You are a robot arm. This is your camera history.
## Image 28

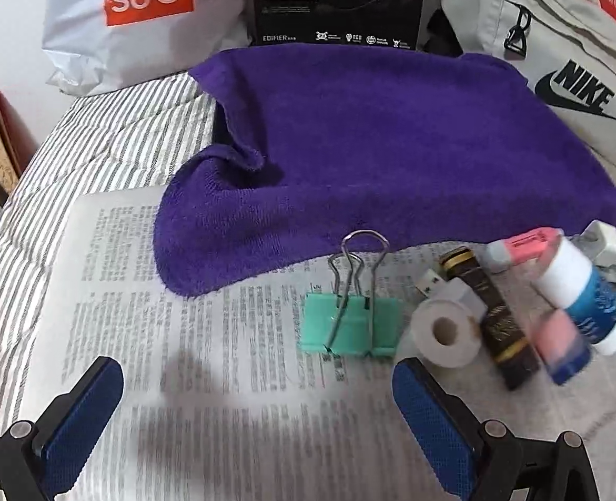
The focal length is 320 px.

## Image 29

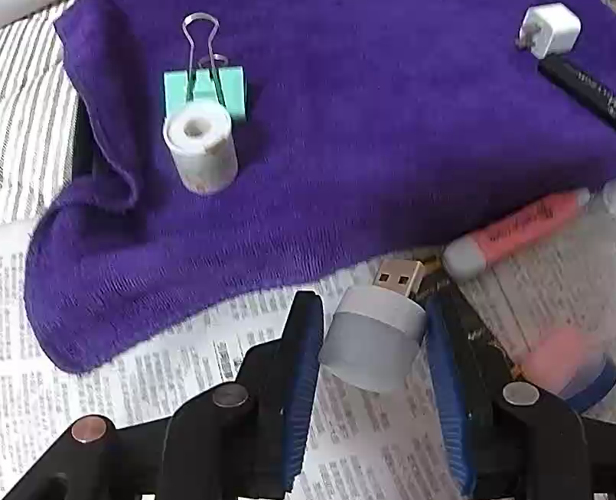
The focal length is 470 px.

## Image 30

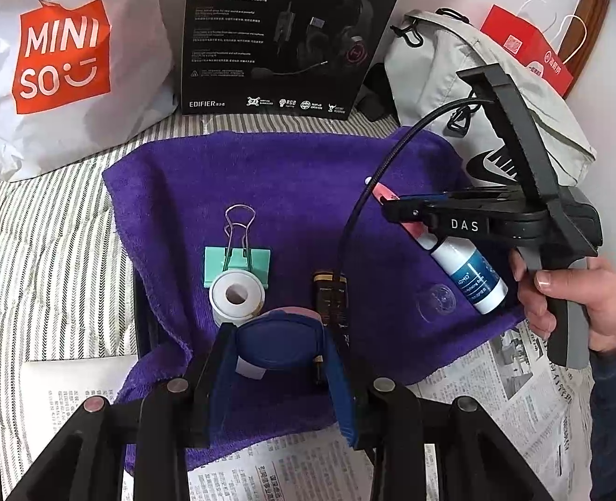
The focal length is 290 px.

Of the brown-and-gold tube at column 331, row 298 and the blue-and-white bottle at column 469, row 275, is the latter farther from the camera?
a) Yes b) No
a)
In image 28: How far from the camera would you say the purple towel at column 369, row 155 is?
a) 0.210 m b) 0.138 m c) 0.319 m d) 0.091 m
a)
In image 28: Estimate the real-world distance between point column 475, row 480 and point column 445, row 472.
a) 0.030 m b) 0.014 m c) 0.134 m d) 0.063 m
b)
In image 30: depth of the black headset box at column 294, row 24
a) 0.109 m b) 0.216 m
b)
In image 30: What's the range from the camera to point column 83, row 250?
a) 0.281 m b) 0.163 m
b)
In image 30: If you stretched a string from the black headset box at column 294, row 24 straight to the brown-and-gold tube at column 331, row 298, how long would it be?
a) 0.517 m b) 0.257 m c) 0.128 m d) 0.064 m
b)
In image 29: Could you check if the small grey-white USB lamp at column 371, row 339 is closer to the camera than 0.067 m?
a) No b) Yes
a)
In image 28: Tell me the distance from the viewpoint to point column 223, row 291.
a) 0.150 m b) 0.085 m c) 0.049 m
a)
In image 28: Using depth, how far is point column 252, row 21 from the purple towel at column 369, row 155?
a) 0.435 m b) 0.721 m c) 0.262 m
c)
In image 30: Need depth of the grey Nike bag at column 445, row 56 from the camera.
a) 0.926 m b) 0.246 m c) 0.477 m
b)
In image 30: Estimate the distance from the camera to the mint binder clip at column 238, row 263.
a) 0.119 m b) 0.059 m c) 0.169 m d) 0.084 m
c)
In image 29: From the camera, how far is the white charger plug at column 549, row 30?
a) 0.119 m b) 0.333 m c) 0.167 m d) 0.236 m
d)
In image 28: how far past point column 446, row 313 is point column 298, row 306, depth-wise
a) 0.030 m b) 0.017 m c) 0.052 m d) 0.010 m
a)
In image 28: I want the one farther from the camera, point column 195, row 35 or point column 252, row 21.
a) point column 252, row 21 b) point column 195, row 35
a)
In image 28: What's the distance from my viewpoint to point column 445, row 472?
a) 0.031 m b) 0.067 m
b)
